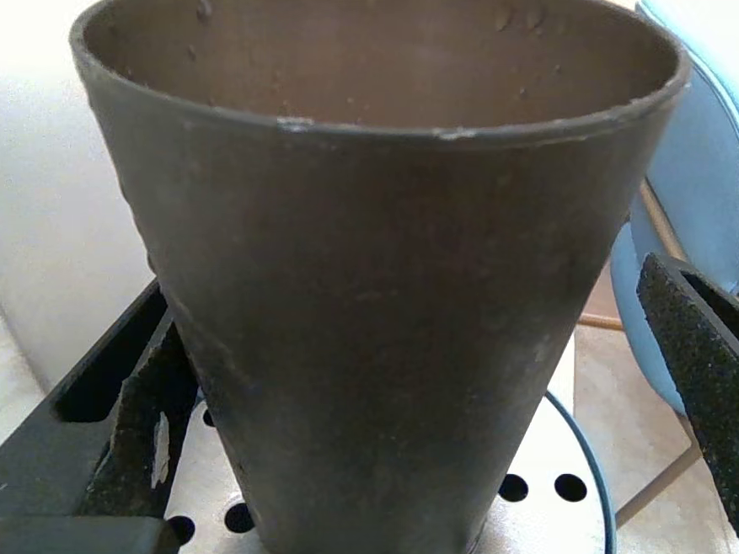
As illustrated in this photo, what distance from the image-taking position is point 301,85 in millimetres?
108

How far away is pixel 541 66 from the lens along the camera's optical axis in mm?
97

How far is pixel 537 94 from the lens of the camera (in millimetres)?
99

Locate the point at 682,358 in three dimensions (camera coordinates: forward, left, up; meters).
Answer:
(0.101, -0.059, -0.015)

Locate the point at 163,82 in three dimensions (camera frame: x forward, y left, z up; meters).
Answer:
(0.087, 0.032, 0.030)

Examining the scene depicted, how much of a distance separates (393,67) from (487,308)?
0.218ft

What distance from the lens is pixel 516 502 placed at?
14.2cm

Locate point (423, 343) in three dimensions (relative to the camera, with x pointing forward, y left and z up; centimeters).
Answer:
(6.5, -0.6, -0.8)

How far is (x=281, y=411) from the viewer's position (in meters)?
0.077

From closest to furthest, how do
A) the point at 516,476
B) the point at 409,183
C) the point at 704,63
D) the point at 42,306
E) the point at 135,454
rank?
the point at 409,183
the point at 135,454
the point at 42,306
the point at 516,476
the point at 704,63

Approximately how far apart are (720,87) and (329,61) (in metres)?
0.537

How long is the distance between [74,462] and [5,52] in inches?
2.55

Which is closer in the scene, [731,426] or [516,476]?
[731,426]

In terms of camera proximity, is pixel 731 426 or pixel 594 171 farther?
pixel 731 426

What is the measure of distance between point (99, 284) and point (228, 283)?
69 mm

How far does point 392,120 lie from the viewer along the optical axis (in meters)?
0.117

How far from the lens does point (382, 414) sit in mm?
74

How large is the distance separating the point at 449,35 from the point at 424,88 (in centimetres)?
1.1

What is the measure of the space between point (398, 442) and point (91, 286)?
0.249ft

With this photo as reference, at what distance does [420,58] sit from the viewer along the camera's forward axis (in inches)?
4.27

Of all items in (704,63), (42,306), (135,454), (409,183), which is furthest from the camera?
(704,63)

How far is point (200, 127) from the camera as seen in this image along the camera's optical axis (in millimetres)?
49

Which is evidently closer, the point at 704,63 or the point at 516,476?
the point at 516,476
